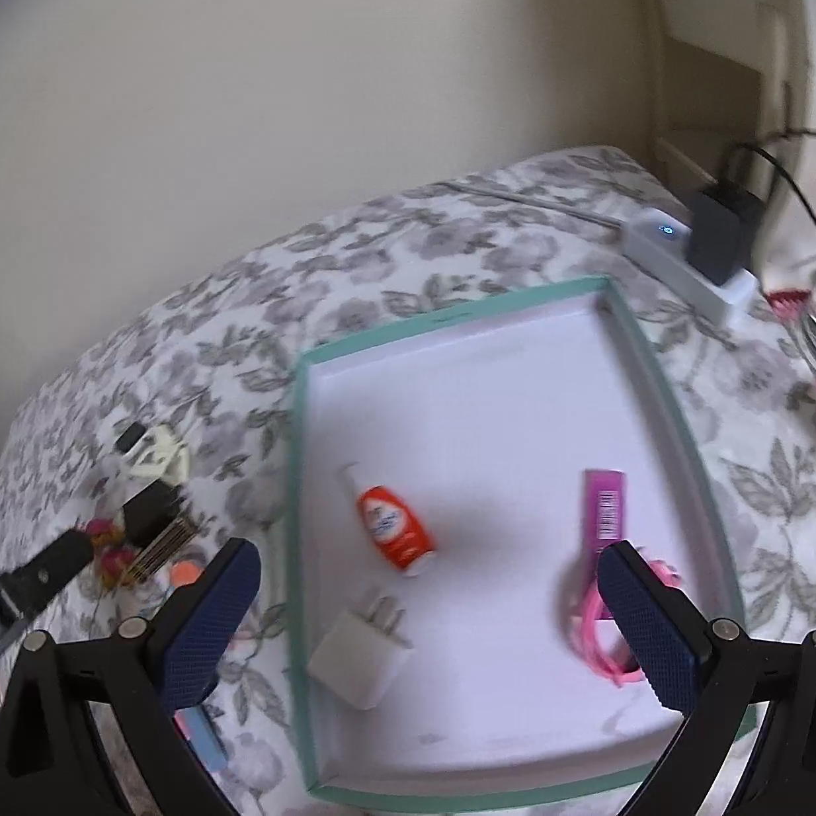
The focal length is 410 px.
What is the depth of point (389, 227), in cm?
39.4
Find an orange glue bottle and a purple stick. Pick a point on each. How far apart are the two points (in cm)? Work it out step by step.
Orange glue bottle: pixel (395, 532), depth ≈ 21.1 cm
Purple stick: pixel (607, 516), depth ≈ 19.2 cm
Gap across the image ≈ 11.0 cm
Depth gap = 21.1 − 19.2 = 1.9 cm
Distance = √(gap across the image² + depth gap²) = √(11.0² + 1.9²) = 11.2 cm
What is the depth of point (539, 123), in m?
0.381
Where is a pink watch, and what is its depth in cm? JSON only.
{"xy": [604, 631], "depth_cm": 17.3}
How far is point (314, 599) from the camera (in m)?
0.224
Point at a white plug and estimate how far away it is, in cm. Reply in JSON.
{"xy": [360, 658], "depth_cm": 17.6}
